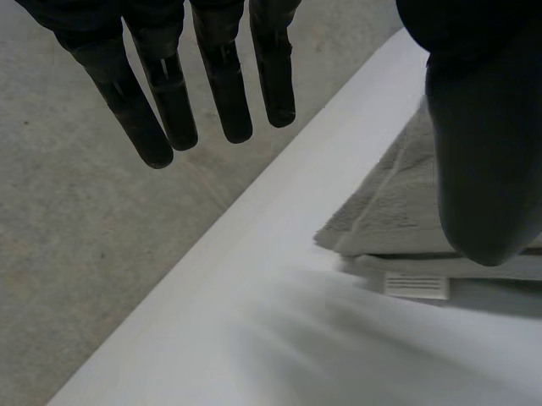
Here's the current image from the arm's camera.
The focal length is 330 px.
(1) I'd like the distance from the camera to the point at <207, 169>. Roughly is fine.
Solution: I'd estimate 63 centimeters.
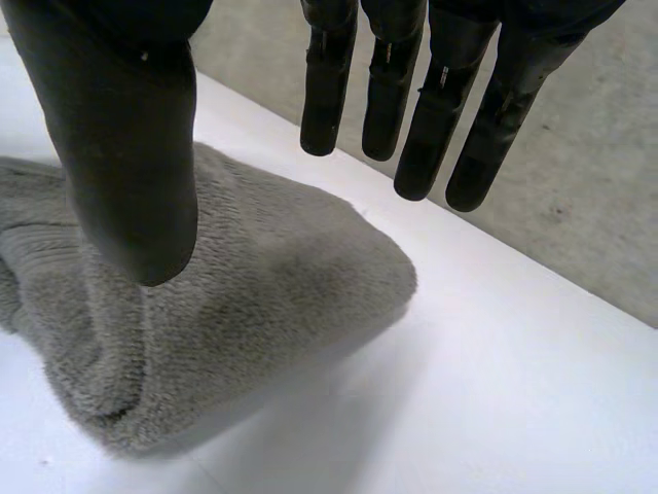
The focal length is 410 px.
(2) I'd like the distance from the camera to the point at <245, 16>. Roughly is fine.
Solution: I'd estimate 76 centimeters.
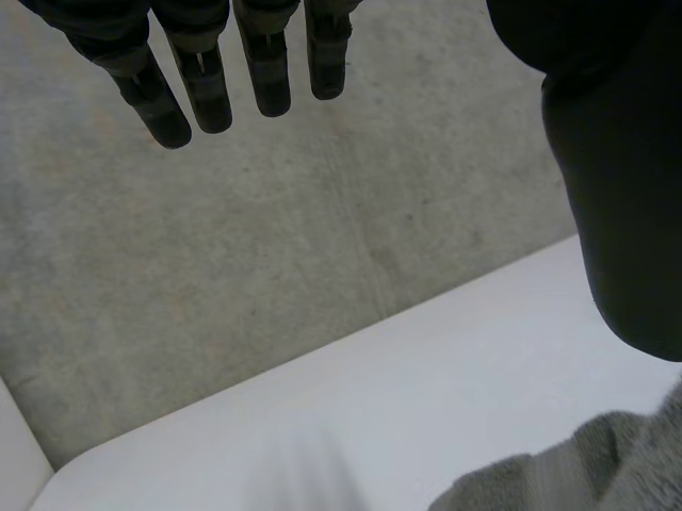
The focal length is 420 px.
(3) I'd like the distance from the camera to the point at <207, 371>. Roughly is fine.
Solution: I'd estimate 67 centimeters.
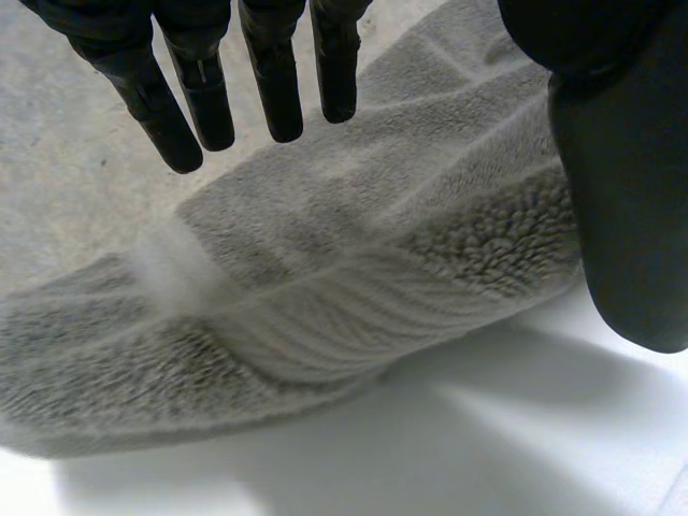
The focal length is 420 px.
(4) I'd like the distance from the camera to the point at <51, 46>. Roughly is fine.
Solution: I'd estimate 44 centimeters.
